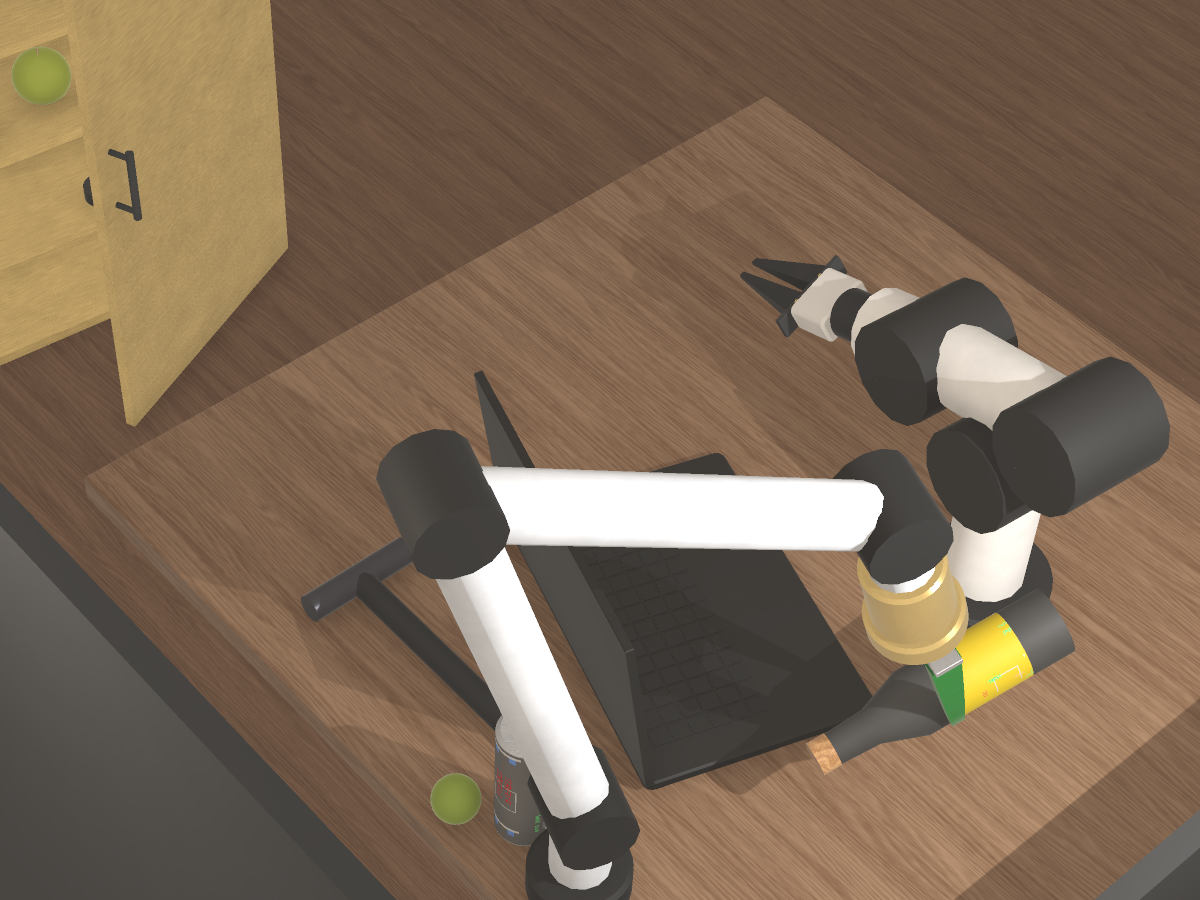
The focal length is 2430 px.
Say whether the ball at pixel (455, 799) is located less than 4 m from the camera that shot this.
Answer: Yes.
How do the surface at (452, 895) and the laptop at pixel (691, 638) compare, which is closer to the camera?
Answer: The laptop at pixel (691, 638).
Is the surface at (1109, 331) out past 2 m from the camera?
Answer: Yes.
